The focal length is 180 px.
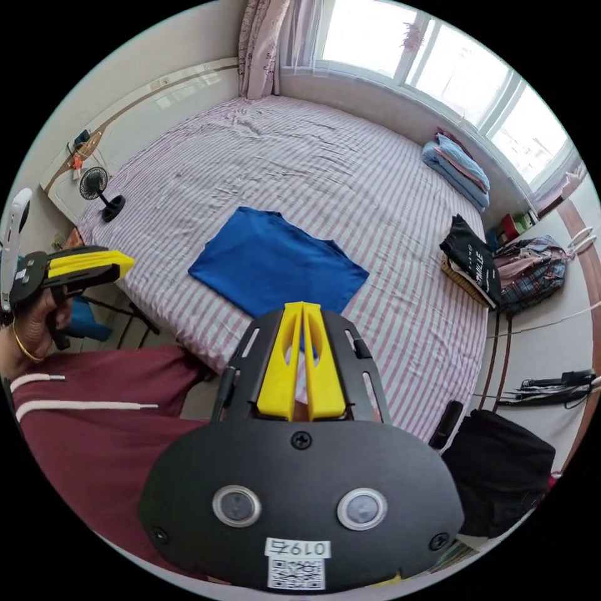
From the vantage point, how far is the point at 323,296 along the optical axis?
1.831ft

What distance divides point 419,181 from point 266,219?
1.01 meters

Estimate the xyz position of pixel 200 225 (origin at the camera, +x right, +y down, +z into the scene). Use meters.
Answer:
(-0.424, -0.339, 0.617)

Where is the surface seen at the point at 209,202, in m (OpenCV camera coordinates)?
(-0.420, -0.468, 0.649)

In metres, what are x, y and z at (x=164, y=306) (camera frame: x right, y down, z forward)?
(-0.496, 0.000, 0.521)

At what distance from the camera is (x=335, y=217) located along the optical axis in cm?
66.6

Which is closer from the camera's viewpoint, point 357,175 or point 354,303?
point 354,303

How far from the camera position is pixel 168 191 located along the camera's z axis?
2.130 feet

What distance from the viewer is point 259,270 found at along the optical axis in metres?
0.57

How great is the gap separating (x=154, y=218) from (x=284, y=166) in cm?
69.9

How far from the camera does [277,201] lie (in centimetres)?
66.6

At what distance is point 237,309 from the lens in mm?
538

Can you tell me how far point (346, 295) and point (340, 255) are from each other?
0.15 m

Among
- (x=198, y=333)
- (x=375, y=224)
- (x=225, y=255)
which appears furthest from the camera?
(x=375, y=224)

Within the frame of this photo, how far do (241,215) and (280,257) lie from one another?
263 millimetres

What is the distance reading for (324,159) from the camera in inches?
30.22

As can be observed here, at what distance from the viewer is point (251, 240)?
1.953ft

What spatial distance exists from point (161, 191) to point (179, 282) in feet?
2.06

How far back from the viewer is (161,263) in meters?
0.56

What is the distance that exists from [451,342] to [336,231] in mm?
652

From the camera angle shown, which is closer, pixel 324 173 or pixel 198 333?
pixel 198 333

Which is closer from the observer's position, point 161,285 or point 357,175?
point 161,285

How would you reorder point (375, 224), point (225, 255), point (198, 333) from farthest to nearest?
point (375, 224)
point (225, 255)
point (198, 333)
